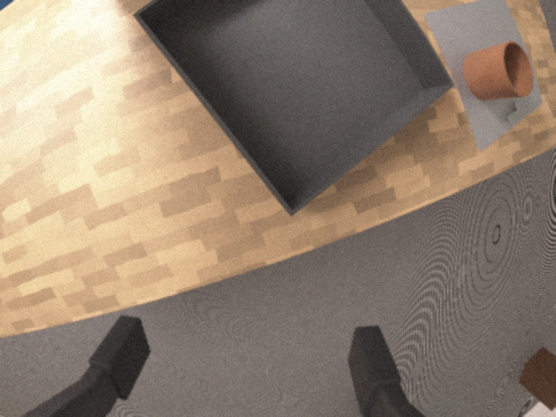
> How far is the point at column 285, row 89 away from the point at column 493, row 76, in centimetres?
31.8
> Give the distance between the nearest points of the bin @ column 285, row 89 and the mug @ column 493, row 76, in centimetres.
9.4
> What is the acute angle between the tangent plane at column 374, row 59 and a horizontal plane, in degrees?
0
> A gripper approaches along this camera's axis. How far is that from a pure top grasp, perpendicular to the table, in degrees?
15
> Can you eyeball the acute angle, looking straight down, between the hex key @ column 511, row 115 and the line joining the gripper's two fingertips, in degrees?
35
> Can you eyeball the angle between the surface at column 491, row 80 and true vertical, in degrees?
0
